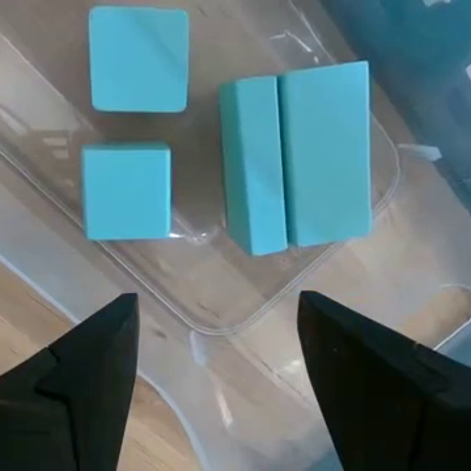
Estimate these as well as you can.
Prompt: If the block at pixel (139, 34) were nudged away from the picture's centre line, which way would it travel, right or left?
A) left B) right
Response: A

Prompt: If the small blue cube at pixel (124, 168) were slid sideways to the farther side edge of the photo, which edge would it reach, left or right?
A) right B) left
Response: A

